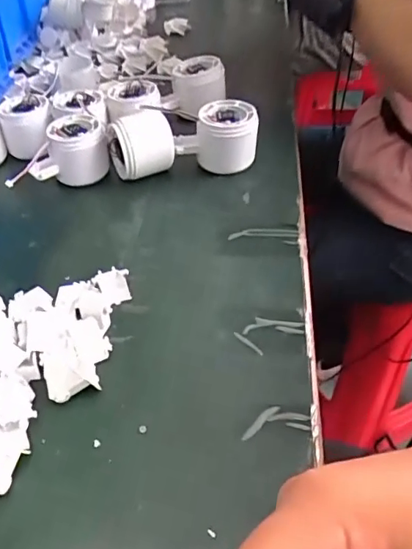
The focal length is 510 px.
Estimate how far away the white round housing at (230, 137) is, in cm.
50.7
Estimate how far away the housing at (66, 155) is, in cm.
51.2
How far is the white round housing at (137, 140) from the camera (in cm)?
50.3
